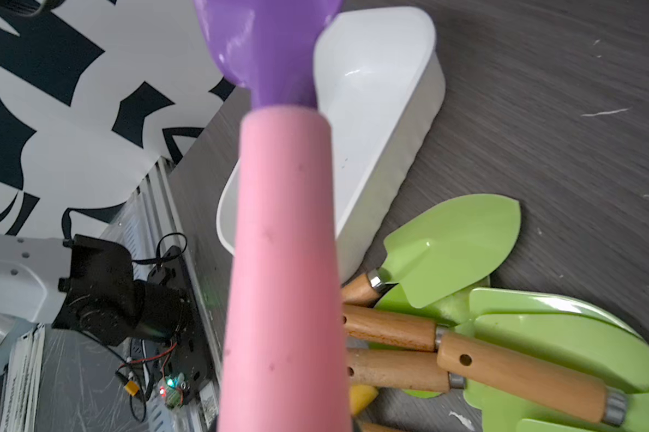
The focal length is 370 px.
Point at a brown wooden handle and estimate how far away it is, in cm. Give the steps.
Position in the image: (534, 379)
Endpoints: (516, 395), (529, 356)
Apparent span = sqrt((529 - 516)^2 + (395 - 356)^2) = 41 px
Physical span: about 2.1 cm
Depth = focal length * physical span / apparent span = 370 * 2.1 / 41 = 19.0 cm
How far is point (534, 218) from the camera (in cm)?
24.8
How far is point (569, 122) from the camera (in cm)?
25.4
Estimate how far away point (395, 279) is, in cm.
27.6
